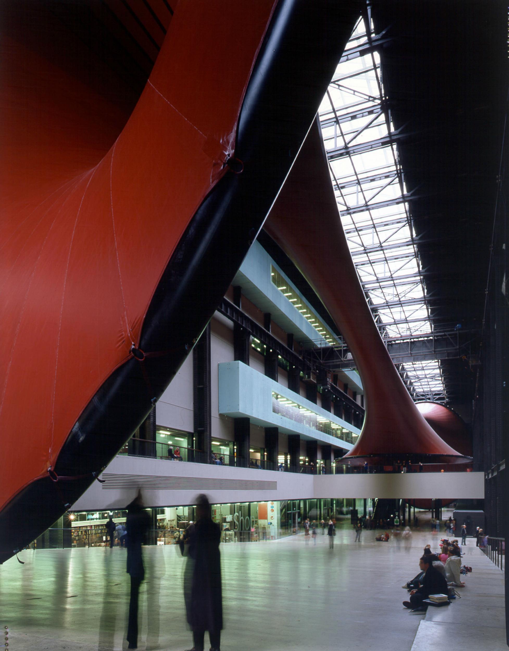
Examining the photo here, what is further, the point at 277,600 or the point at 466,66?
the point at 466,66

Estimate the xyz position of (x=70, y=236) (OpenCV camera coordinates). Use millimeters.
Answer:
(-1038, -503, 3031)

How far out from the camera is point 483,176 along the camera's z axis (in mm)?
19125

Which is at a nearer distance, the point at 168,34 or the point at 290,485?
the point at 168,34

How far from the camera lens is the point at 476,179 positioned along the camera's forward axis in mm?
19562

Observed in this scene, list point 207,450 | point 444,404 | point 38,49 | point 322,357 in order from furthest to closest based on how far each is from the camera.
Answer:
point 444,404 > point 322,357 > point 207,450 > point 38,49

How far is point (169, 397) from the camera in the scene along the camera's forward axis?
2444 centimetres

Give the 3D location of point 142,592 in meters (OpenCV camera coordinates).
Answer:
(-1.93, 4.61, 9.30)

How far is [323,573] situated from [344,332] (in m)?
6.31

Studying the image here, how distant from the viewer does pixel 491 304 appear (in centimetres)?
2258

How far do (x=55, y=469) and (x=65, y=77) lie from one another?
291cm

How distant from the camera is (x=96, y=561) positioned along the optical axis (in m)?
14.4

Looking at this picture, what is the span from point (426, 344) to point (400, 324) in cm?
311

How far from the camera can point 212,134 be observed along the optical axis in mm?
2326

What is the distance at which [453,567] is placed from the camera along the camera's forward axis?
1045 cm

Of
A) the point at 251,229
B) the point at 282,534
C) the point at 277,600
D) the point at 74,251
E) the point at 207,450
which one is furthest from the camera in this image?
the point at 282,534

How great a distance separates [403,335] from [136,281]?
39.3m

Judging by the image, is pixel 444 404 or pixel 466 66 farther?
pixel 444 404

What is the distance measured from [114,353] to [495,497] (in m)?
19.8

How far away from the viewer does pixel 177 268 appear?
2414 millimetres

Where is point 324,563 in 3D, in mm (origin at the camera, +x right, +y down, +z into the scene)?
(2141, 7297, 16500)

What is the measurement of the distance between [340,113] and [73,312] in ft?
64.0

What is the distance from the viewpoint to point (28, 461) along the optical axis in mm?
2975
